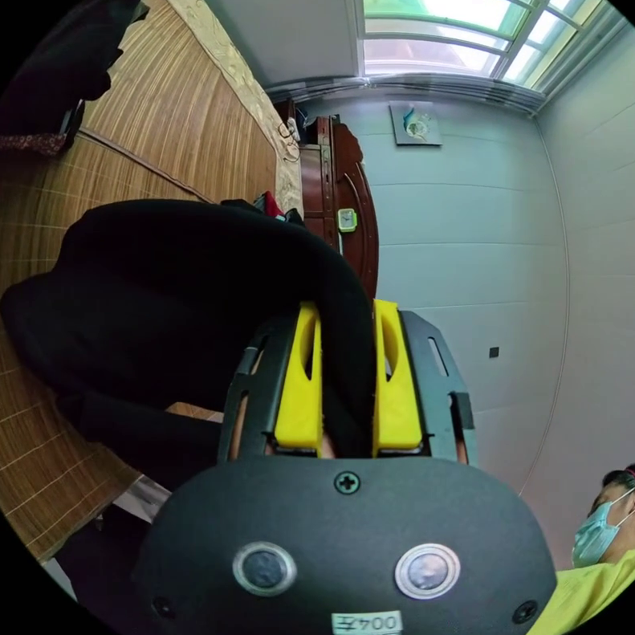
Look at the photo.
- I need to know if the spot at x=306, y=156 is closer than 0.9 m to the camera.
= no
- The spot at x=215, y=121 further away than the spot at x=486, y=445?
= no
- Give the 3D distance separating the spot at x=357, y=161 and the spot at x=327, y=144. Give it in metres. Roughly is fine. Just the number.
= 0.3
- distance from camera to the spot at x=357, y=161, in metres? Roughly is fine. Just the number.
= 1.7
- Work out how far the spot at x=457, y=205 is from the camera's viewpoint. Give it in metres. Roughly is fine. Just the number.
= 1.6
